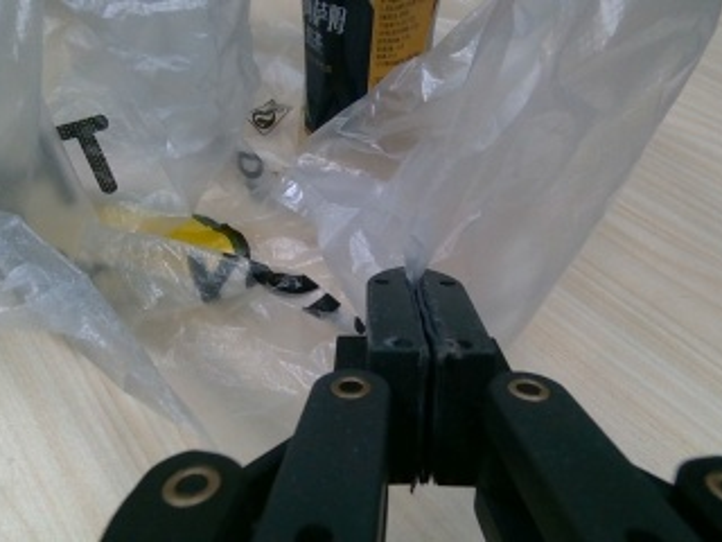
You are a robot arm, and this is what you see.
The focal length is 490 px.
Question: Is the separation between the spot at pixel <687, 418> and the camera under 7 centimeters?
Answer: nope

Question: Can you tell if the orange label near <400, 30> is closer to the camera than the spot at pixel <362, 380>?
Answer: nope

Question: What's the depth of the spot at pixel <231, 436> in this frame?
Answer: approx. 16.4 centimeters

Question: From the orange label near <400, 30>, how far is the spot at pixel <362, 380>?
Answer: approx. 13.7 centimeters

